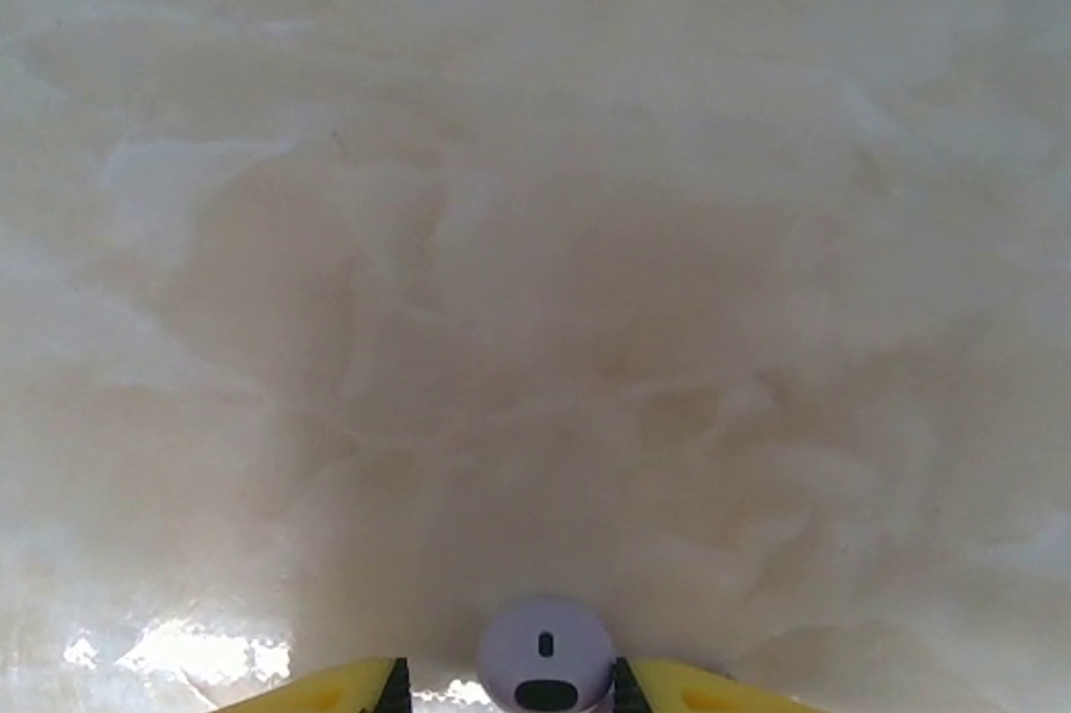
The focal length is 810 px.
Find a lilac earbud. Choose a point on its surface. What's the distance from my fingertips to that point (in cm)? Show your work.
Where the fingertips would meet: at (515, 698), depth ≈ 9.3 cm
Lilac earbud: at (543, 652), depth ≈ 9.7 cm
Ahead = object depth - fingertip depth = 9.7 - 9.3 = 0.4 cm
Right of the fingertips ≈ 0.3 cm
Down from the fingertips ≈ -0.4 cm
Straight-line distance = √(ahead² + right² + down²) = √(0.4² + 0.3² + (-0.4)²) = 0.6 cm
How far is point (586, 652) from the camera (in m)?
0.097
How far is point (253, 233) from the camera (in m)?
0.091
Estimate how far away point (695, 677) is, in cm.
8.3
